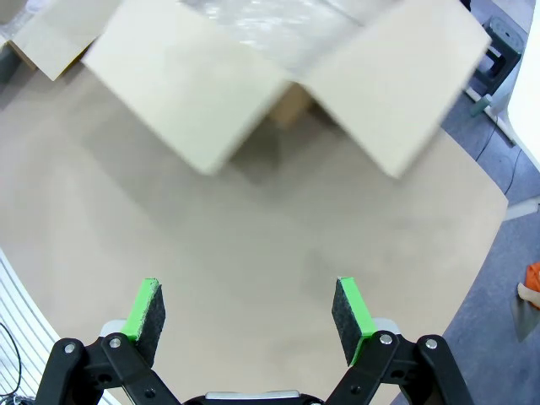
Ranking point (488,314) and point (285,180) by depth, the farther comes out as point (488,314).
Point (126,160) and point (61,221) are thirteen centimetres apart.
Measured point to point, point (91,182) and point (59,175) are six centimetres apart.
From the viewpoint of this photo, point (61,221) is thirty-five centimetres away.
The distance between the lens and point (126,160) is thirty-seven centimetres.
